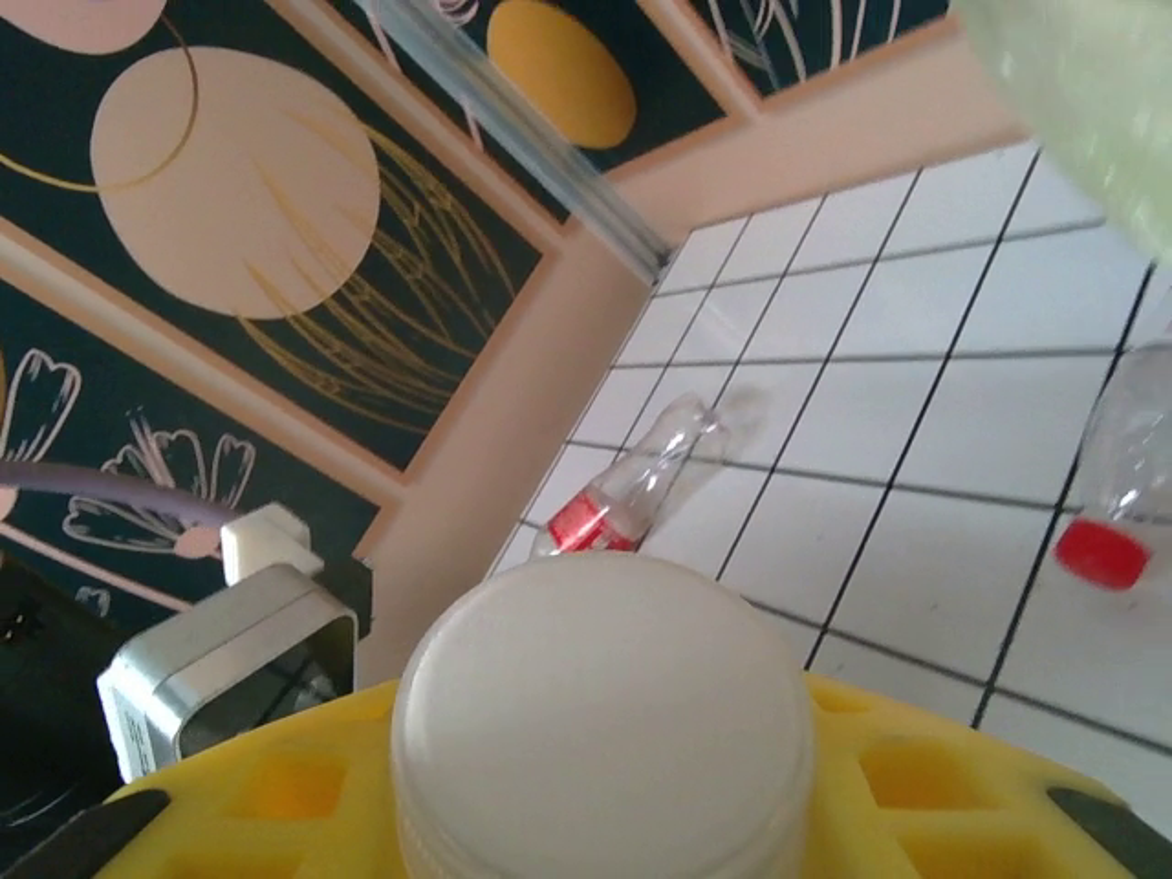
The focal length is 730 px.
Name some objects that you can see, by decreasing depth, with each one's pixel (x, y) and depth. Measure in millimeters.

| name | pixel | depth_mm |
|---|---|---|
| clear plastic bottle | [621, 504] | 582 |
| clear plastic bottle | [1125, 477] | 352 |
| pale green plastic object | [1092, 79] | 106 |

